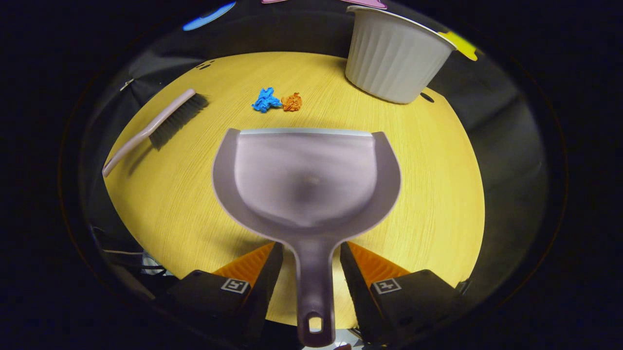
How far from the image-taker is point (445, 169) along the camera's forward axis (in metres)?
0.203

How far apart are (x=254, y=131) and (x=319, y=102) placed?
5.41 inches

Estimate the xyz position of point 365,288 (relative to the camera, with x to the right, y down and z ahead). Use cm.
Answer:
(3.3, 7.8, 7.0)

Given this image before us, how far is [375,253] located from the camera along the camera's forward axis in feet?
0.372

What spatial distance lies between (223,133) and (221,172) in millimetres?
109

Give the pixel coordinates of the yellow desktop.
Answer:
[438, 194]

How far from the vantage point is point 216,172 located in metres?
0.138

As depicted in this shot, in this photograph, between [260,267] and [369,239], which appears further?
[369,239]

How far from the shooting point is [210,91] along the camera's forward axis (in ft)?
0.860

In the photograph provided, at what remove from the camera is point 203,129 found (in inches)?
8.42

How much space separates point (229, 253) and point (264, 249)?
0.063m

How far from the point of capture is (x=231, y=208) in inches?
5.03

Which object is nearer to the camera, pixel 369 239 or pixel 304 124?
pixel 369 239

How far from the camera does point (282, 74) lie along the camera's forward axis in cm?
28.2

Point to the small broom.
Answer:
(163, 121)

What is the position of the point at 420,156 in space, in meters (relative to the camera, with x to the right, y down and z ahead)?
(0.179, -0.042, 0.210)

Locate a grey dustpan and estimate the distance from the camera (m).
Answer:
(306, 179), 0.172 m

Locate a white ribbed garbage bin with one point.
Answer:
[393, 58]

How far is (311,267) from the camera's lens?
0.108 m

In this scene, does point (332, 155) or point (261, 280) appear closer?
point (261, 280)

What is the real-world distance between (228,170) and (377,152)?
0.576 feet

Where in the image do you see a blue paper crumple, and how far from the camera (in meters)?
(265, 100), 0.214 meters
